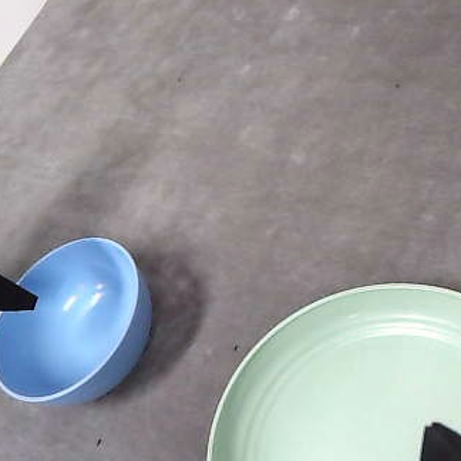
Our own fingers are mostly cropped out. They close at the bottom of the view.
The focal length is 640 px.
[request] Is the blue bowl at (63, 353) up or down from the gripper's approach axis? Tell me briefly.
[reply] Shift down.
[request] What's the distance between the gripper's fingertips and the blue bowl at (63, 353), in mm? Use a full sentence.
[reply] The gap between the jaw tips and the blue bowl at (63, 353) is about 407 mm.
